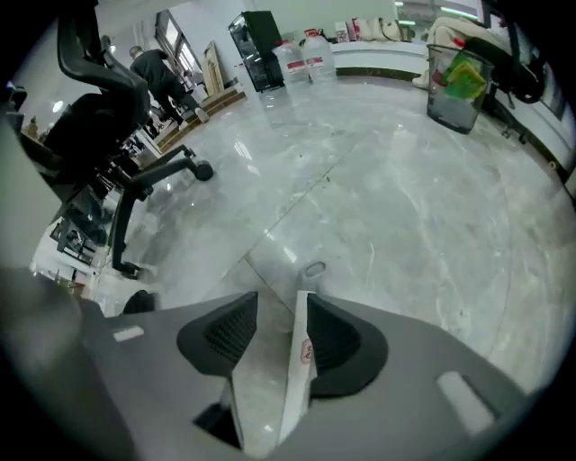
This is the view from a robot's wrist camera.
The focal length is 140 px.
[request] What is the distance between the camera and point column 338, row 269? Tell me briefly.
[reply] Around 16.4 cm.
[request] Tell me if point column 211, row 147 is nearer to the camera than 200 cm. True or false?
[reply] true
[request] Which has the lower depth value, point column 321, row 188 or point column 196, row 177? Tell me briefly.
[reply] The closer one is point column 321, row 188.
